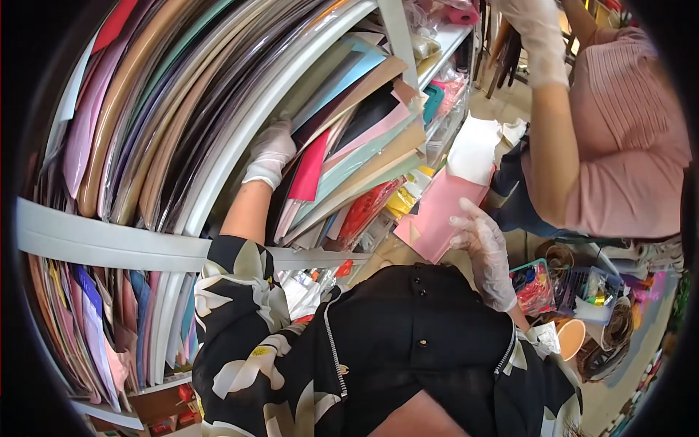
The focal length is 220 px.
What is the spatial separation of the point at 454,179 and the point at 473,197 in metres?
0.156

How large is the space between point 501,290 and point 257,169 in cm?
44.2

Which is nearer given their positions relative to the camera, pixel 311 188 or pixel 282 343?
pixel 282 343

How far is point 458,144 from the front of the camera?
3.835 ft

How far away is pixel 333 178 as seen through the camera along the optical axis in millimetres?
484

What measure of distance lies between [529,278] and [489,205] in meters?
0.500

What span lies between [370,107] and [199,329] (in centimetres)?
52.1

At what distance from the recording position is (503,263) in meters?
0.292

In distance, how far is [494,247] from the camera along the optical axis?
0.286m

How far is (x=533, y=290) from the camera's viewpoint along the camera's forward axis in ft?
2.805

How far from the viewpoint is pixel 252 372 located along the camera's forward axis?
15.4 cm

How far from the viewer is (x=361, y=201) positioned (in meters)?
0.857

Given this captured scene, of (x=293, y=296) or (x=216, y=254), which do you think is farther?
(x=293, y=296)

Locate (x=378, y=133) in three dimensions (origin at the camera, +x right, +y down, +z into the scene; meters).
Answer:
(0.045, -0.188, 0.467)

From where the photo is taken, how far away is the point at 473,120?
3.709 ft

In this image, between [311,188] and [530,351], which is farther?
[311,188]

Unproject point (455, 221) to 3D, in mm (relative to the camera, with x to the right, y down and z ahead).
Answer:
(159, 5, 338)

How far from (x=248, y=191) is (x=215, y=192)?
55 mm

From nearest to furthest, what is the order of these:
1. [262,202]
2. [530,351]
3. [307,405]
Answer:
[307,405] < [530,351] < [262,202]

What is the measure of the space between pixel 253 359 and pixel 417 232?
1.188 metres

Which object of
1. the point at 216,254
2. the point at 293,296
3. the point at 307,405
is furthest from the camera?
the point at 293,296

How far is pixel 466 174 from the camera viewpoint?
1.160 meters

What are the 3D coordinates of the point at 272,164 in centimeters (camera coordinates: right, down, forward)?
(-14.1, -8.9, 34.3)
